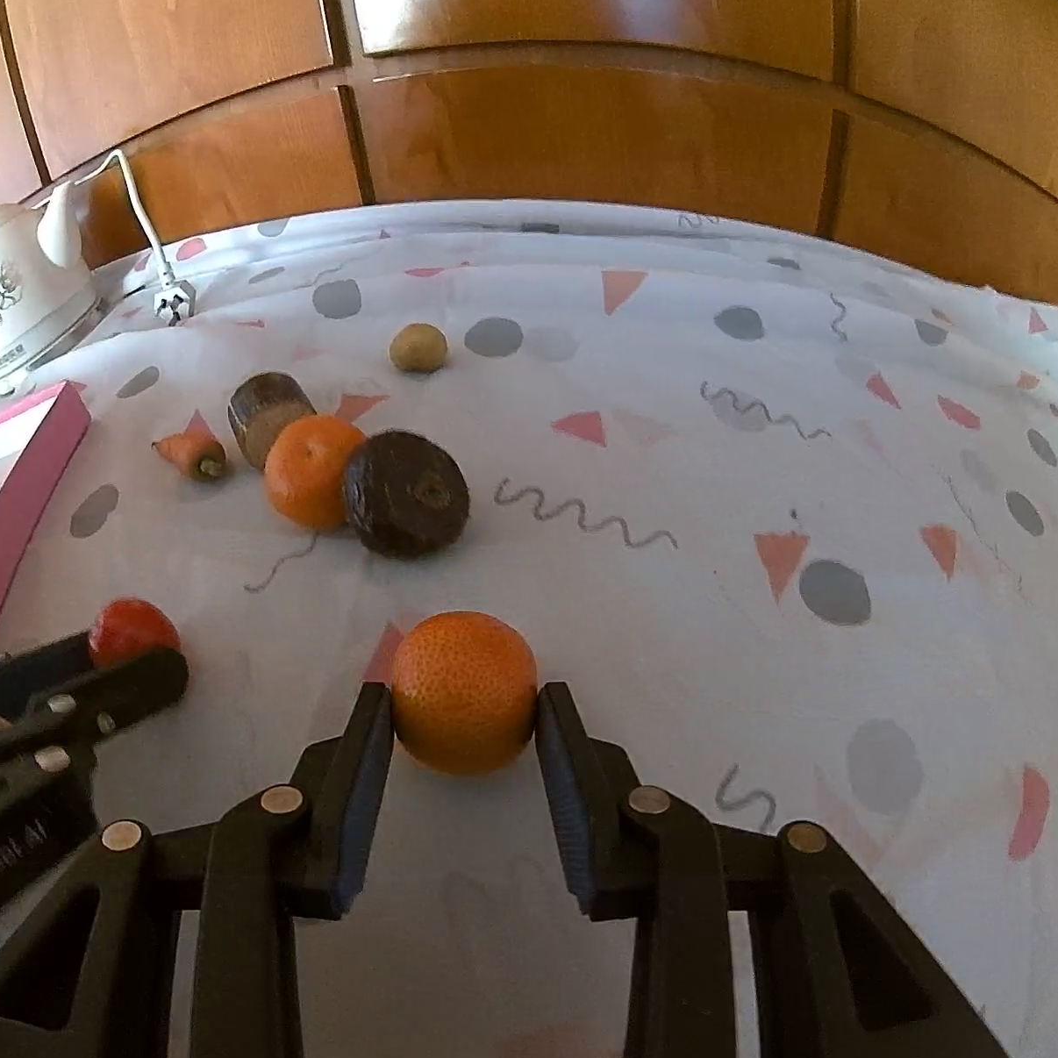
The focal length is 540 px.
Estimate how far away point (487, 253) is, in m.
0.33
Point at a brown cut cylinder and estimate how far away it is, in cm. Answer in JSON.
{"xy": [267, 401], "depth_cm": 19.5}
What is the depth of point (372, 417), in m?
0.23
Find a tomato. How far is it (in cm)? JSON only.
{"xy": [131, 627], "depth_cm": 14.0}
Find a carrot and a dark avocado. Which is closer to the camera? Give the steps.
Carrot: pixel (194, 453), depth ≈ 20.0 cm
Dark avocado: pixel (403, 492), depth ≈ 16.2 cm
Comparison: 16.2 < 20.0
Answer: dark avocado
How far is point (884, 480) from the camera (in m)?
0.18
